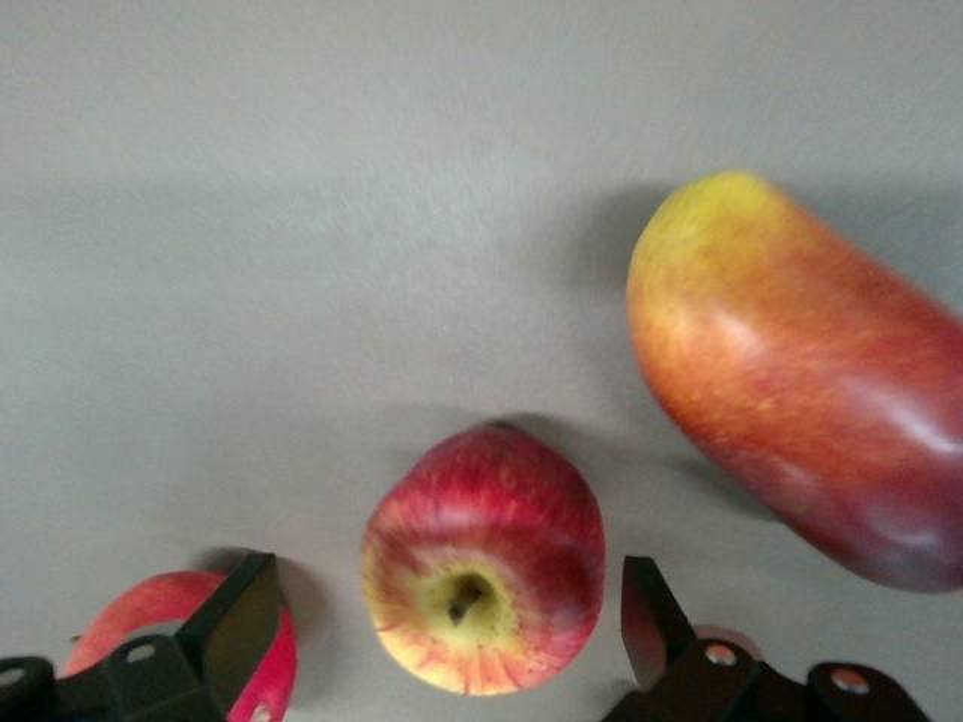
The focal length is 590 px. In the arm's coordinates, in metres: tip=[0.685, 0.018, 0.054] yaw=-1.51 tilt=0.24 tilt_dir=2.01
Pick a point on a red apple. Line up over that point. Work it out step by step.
Red apple: pixel (169, 597)
Going straight down, the gripper lands at: (449, 587)
Offset right in the picture ≈ -0.112 m
Offset up in the picture ≈ -0.027 m
Picture right, in the arm's axes = (cos(yaw), sin(yaw)) = (cos(-1.51), sin(-1.51)) = (0.061, -0.998)
Picture up, in the arm's axes = (-sin(yaw), cos(yaw)) = (0.998, 0.061)
Move = offset right * picture right + offset up * picture up = -0.112 * (0.061, -0.998) + (-0.027) * (0.998, 0.061) = (-0.034, 0.110) m
Target = tip + move = (0.685, 0.018) + (-0.034, 0.110) = (0.651, 0.128) m
Distance to move = sqrt((-0.034)^2 + 0.110^2) = 0.115 m
Lined up to begin with (within 0.02 m)? 0.115 >= 0.02, so no
